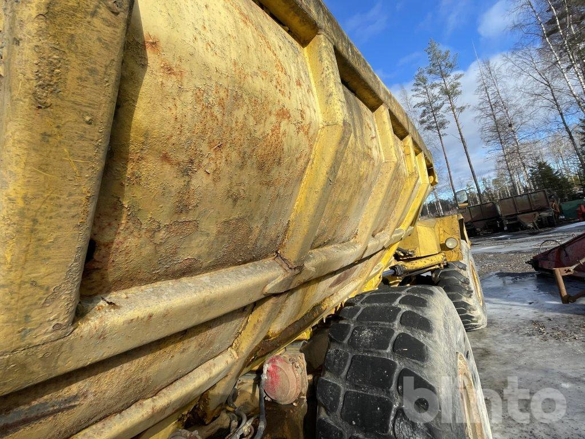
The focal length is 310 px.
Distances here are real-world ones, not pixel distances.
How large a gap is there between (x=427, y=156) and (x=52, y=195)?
4.04 m

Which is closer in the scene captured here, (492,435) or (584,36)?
(492,435)

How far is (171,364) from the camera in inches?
44.0

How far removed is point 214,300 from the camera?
1.02 meters

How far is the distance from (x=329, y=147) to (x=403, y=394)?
1311mm

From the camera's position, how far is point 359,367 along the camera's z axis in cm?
176

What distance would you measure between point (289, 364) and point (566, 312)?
5.06m

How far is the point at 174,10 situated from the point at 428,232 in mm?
4801

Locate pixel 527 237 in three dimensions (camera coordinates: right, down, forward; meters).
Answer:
(11.32, 0.87, 14.85)

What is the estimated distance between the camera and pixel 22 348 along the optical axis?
1.96ft

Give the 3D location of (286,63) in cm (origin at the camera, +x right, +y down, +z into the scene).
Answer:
(-2, -63, 125)

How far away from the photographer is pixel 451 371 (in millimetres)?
1750

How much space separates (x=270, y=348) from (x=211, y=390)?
1.36 ft

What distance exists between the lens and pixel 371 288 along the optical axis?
10.8 ft

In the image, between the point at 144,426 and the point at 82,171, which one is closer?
the point at 82,171

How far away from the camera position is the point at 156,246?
0.89m

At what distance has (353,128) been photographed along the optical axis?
1.65 meters

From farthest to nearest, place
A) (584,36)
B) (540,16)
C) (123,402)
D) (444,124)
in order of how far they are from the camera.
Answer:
(444,124) > (540,16) > (584,36) > (123,402)

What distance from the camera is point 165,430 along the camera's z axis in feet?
4.85

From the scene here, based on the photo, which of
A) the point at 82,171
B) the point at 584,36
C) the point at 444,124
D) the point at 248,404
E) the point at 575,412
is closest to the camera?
the point at 82,171

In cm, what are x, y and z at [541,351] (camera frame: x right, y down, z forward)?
(298, 158, 369)

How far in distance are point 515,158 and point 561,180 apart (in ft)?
18.6

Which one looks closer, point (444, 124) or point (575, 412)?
point (575, 412)
